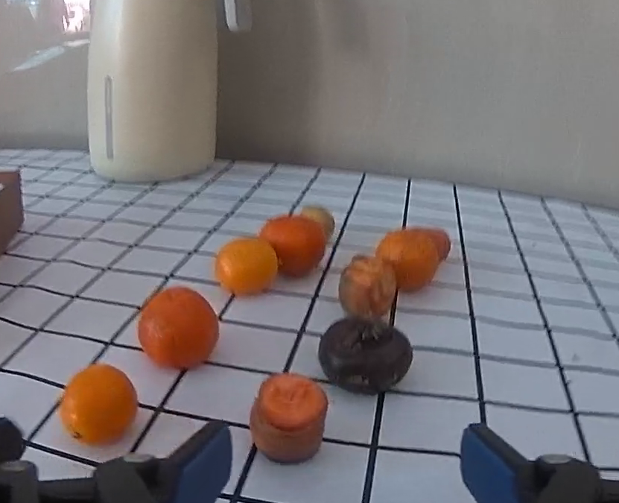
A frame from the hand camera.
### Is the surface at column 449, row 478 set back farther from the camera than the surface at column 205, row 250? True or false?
False.

